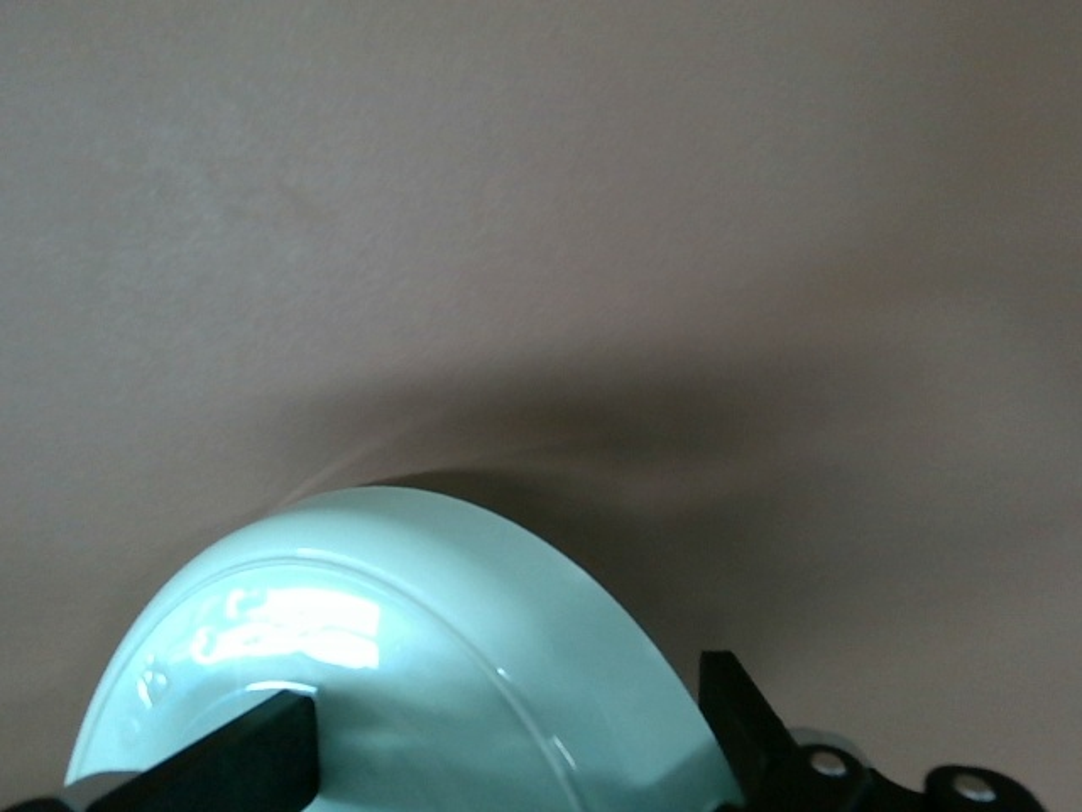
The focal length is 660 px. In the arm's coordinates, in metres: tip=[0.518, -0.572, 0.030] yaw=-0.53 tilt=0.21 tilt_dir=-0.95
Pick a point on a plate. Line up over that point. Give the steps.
Plate: pixel (479, 677)
Spot straight below the gripper: (505, 661)
Offset right in the image ≈ -0.009 m
Offset up in the image ≈ 0.020 m, after correcting for the viewing angle (in raw pixels, the point is below the landing spot)
Image right, in the arm's axes = (cos(yaw), sin(yaw)) = (cos(-0.53), sin(-0.53)) = (0.863, -0.506)
Image up, in the arm's axes = (-sin(yaw), cos(yaw)) = (0.506, 0.863)
Move = offset right · image right + offset up · image up = -0.009 · (0.863, -0.506) + 0.020 · (0.506, 0.863) = (0.002, 0.022) m
New position = tip + move = (0.518, -0.572) + (0.002, 0.022) = (0.520, -0.550) m
Length of the move = √(0.002² + 0.022²) = 0.022 m
Lined up to begin with (within 0.02 m)? 0.022 ≥ 0.02, so no
